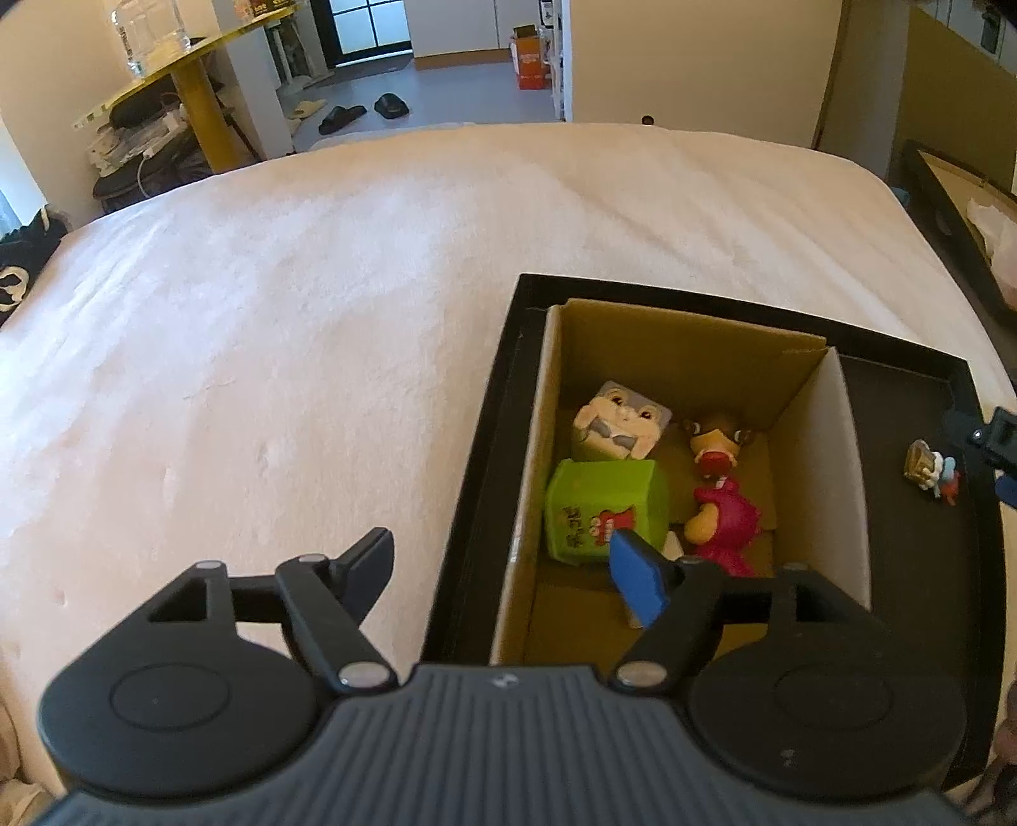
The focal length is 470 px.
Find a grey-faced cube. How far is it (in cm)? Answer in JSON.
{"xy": [620, 423], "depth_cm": 25.1}
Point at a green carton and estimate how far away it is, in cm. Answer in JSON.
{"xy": [598, 509], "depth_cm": 21.1}
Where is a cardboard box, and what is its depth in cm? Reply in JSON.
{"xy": [833, 445], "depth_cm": 19.6}
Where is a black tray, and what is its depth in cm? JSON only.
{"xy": [484, 483], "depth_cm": 28.8}
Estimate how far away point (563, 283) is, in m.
0.339
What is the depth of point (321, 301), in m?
0.406
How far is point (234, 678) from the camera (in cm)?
5.2
